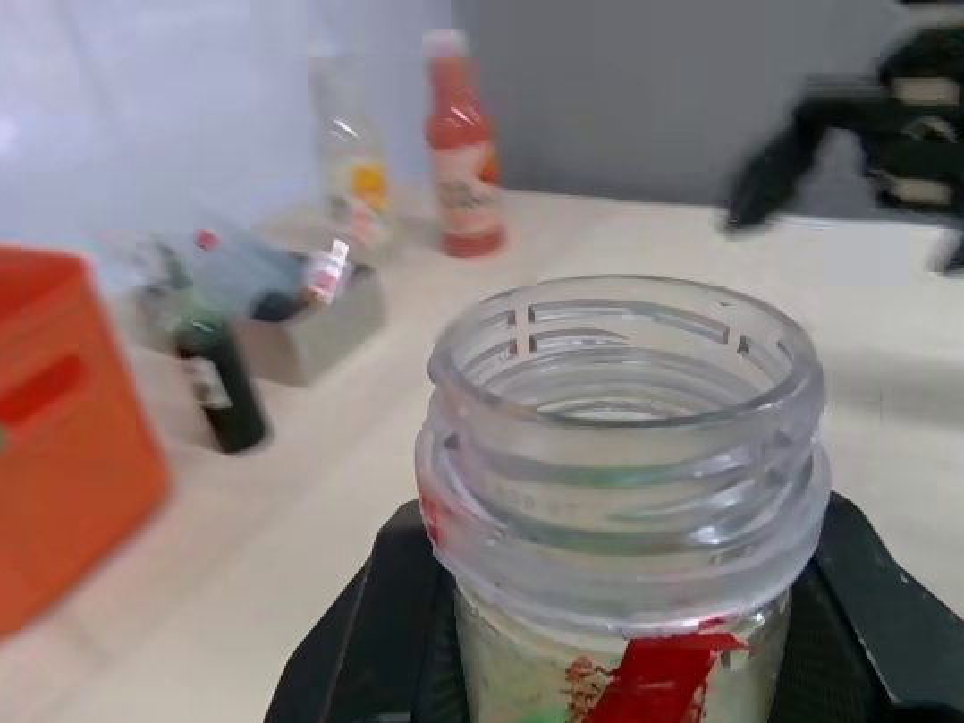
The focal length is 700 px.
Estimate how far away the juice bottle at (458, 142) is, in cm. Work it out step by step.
Real size ≈ 6.0 cm
Endpoints: (429, 147), (491, 137)
Size in pixels = √((491 - 429)² + (147 - 137)²) = 63 px
Depth = focal length × real size / size in pixels = 700 × 6.0 / 63 = 66.7 cm
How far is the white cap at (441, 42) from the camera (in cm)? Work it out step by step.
Real size ≈ 3.8 cm
Endpoints: (425, 44), (467, 40)
Size in pixels = √((467 - 425)² + (44 - 40)²) = 42 px
Depth = focal length × real size / size in pixels = 700 × 3.8 / 42 = 63.3 cm
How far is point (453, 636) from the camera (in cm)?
6.8
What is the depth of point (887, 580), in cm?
6.5
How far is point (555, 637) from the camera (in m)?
0.06
